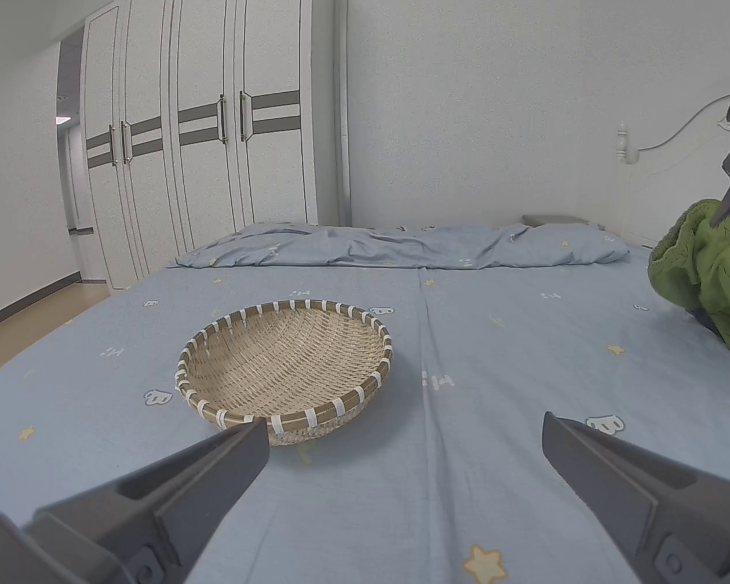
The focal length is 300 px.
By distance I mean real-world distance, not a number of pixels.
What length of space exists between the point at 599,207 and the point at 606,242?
854 millimetres

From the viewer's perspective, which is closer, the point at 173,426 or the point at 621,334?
the point at 173,426

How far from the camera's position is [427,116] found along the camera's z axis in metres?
1.61

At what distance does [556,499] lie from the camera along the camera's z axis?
0.712 ft

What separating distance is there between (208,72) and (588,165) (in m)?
2.20

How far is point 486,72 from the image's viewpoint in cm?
145.0

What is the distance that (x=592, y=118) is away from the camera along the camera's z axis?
1315 millimetres

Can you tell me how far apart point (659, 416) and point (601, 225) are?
160.5 cm

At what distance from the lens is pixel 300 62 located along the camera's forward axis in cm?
114.7

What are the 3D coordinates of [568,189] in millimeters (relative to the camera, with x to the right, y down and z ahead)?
(1345, -685, 1658)

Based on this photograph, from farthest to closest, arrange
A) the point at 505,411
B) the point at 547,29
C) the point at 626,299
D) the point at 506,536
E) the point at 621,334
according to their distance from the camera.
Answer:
the point at 547,29 > the point at 626,299 > the point at 621,334 > the point at 505,411 > the point at 506,536

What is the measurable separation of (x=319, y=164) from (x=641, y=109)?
1596mm

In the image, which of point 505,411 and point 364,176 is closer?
point 505,411

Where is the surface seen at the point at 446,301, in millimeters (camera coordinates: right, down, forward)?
(179, 22, 646)

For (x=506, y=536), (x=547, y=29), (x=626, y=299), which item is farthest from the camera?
(x=547, y=29)

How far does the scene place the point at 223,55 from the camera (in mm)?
1147

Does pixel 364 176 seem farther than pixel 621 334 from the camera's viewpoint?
Yes

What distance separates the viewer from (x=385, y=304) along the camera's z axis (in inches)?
25.69

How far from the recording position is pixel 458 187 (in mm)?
1753

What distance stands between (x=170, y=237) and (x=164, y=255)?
124mm

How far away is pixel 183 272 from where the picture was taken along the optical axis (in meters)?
0.95

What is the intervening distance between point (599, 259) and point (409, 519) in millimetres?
1000

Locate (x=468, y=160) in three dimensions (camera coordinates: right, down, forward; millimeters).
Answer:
(630, -817, 1680)
